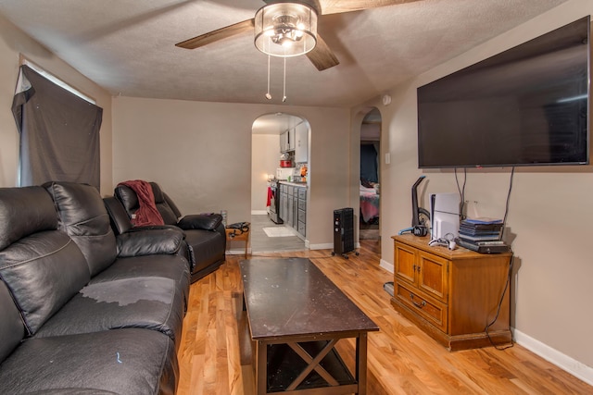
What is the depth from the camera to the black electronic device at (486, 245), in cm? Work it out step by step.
Opposite edges: (457, 244), (510, 248)
Actual size across the view ~ 35.9 cm
Size in pixels = sqrt((510 - 457)**2 + (248 - 244)**2) = 53 px
Focal length ~ 320 px
Distance = focal length * actual size / size in pixels = 320 * 35.9 / 53 = 216.8 cm
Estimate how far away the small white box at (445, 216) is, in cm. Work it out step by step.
Opposite edges: (442, 193), (443, 238)
Actual size across the view ~ 36.2 cm
Size in pixels = sqrt((443 - 442)**2 + (238 - 193)**2) = 45 px
Distance = focal length * actual size / size in pixels = 320 * 36.2 / 45 = 257.4 cm
